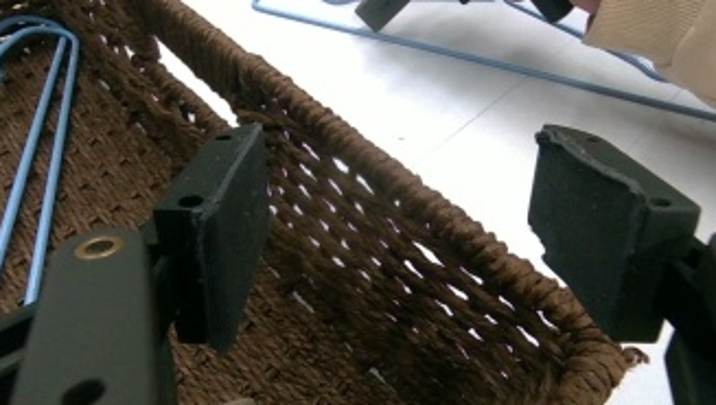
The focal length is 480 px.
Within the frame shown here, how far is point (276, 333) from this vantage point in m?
0.223

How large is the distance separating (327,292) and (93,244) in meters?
0.141

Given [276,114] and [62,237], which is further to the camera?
[62,237]

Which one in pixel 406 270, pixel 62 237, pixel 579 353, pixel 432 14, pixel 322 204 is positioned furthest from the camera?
pixel 432 14

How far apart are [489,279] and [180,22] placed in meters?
0.153

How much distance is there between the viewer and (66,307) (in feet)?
0.211

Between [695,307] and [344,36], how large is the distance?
341 millimetres

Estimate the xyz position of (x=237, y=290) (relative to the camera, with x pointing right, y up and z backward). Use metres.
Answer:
(-0.023, -0.017, -0.091)

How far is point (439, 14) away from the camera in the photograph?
0.402 meters

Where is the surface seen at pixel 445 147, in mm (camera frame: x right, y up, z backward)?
(57, 36, -310)

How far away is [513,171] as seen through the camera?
30.2 centimetres

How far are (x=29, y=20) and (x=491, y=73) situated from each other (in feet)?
1.061

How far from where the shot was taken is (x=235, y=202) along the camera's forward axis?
89 mm

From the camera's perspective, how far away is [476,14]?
40.8cm

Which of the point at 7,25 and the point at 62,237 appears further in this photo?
the point at 7,25

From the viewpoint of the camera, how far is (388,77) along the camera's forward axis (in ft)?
1.139

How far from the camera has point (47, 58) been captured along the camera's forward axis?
1.050 feet

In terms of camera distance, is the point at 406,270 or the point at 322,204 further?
the point at 322,204

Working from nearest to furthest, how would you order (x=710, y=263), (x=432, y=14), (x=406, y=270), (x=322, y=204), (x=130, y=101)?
(x=710, y=263), (x=406, y=270), (x=322, y=204), (x=130, y=101), (x=432, y=14)

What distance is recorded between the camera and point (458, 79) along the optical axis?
35.3 centimetres

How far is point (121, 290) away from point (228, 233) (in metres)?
0.022

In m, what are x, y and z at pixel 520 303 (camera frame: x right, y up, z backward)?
(0.043, -0.027, -0.124)

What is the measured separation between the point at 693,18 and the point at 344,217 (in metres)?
0.258
